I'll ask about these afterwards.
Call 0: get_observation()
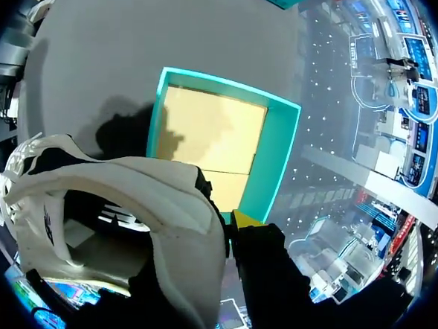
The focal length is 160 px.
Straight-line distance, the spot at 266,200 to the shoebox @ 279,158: 114 mm.
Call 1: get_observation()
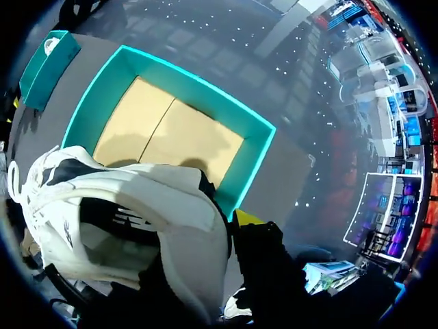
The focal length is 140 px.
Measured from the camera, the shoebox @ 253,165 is 255 mm away.
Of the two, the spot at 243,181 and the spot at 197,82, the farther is the spot at 243,181.
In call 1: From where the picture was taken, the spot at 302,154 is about 443 mm away.
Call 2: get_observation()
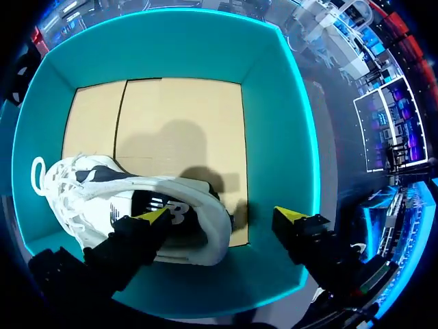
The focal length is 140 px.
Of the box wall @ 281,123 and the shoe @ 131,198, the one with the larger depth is the box wall.
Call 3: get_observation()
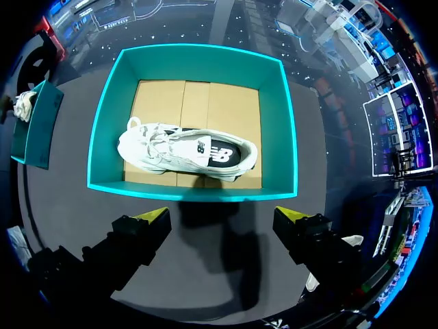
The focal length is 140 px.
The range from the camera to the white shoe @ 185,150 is 244 mm.
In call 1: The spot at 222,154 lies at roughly 369 mm from the camera.
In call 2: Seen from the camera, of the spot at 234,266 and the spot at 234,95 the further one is the spot at 234,95.
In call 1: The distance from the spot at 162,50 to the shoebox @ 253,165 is 424 mm.
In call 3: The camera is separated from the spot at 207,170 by 246 mm.
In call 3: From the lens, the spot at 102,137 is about 204 mm away.
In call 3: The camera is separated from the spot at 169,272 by 290 mm.
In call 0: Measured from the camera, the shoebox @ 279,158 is 366 mm away.
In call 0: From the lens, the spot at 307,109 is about 482 mm away.
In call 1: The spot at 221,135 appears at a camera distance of 367 mm.
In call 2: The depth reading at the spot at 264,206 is 170 mm.
